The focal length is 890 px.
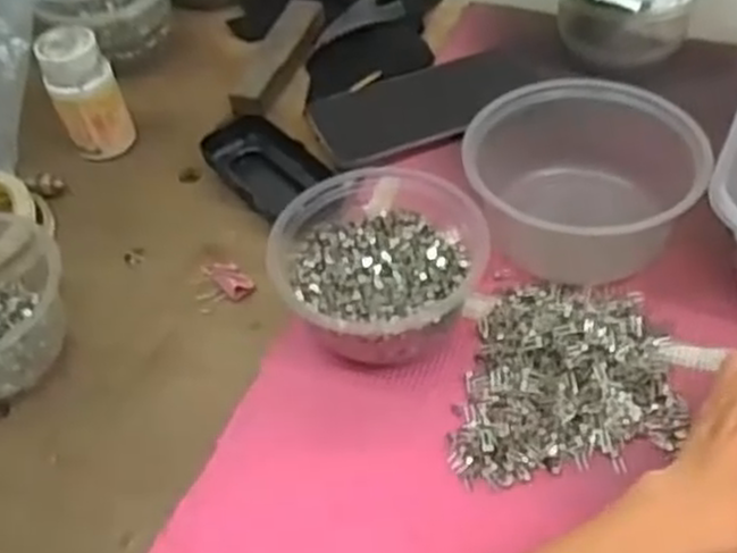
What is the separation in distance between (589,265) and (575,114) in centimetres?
11.6

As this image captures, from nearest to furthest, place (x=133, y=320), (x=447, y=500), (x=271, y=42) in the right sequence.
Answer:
(x=447, y=500) < (x=133, y=320) < (x=271, y=42)

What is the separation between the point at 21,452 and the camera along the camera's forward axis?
0.491 meters

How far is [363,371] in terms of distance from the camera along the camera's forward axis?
483mm

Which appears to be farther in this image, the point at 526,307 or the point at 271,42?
the point at 271,42

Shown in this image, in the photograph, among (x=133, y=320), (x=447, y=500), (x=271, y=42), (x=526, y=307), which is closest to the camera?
(x=447, y=500)

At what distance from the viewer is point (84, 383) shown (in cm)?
52.9

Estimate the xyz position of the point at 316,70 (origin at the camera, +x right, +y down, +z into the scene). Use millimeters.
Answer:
(-39, -156, 691)

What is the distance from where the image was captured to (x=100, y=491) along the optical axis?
47.5 cm

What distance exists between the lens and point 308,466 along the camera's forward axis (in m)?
0.451

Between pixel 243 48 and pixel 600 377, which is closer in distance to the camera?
pixel 600 377

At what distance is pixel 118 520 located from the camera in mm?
464

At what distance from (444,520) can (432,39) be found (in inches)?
16.15

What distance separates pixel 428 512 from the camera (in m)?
0.433

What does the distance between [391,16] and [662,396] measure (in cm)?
39.0

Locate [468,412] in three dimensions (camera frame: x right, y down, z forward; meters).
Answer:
(0.053, 0.072, 0.465)

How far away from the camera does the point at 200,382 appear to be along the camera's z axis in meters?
0.525

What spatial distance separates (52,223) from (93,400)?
14.9cm

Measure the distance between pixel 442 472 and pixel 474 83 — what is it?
32.9cm

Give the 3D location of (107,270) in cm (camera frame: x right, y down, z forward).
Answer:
(-16.5, -0.3, 58.1)

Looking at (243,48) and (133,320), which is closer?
(133,320)

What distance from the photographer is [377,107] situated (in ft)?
2.171

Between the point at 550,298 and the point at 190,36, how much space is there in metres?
0.383
